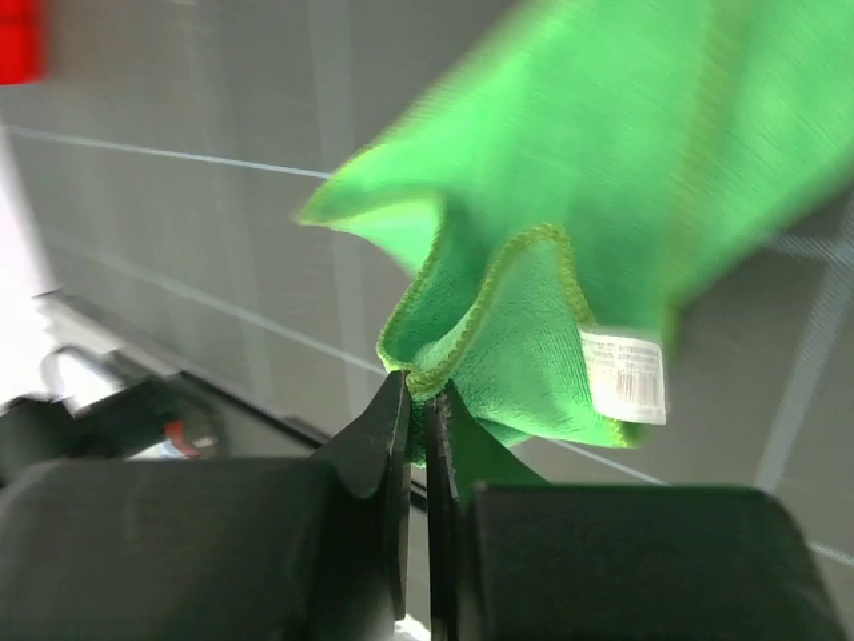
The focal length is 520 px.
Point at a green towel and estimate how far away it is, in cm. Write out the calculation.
Pixel: (615, 147)
Edge pixels: (460, 63), (723, 271)
Apparent span = sqrt((723 - 460)^2 + (271 - 63)^2) = 335 px
Actual span: about 12.7 cm
Distance from the camera = focal length * actual span / apparent span = 520 * 12.7 / 335 = 19.7 cm
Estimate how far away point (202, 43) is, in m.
0.302
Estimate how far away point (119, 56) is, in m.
0.362
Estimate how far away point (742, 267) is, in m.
0.173
